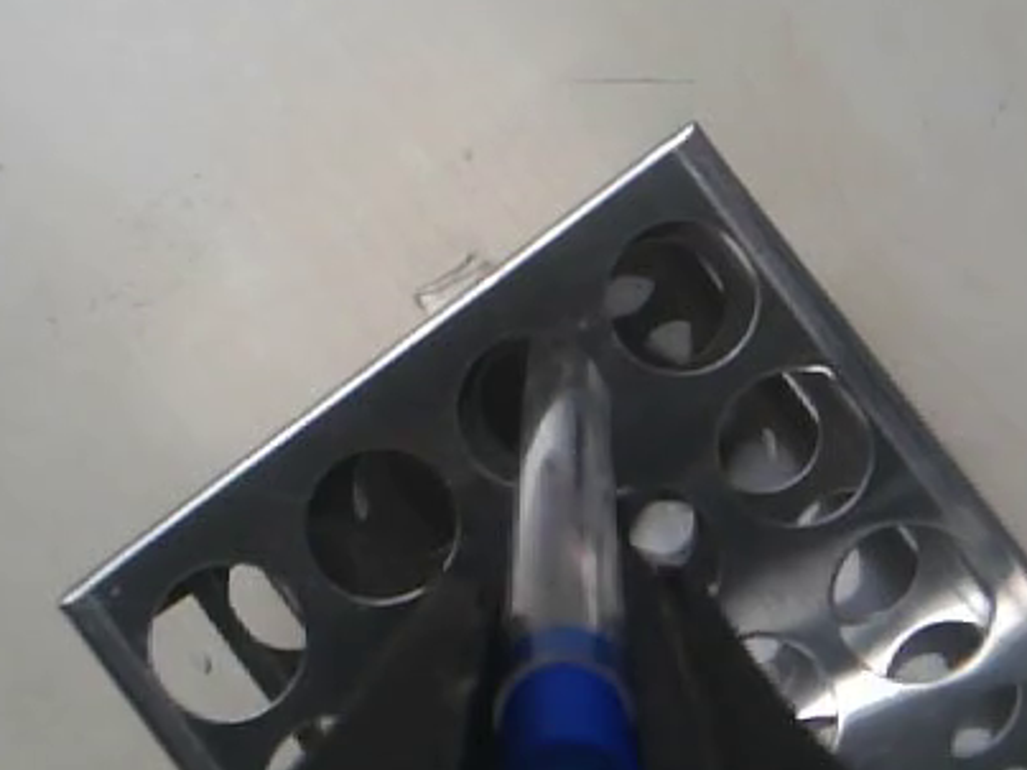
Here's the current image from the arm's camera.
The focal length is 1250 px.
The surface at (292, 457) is 87 mm above the table.
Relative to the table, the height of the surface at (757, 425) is 84 mm.
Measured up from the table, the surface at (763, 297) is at 87 mm.
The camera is 257 mm above the table.
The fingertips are 135 mm off the table.
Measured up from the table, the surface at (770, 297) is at 87 mm.
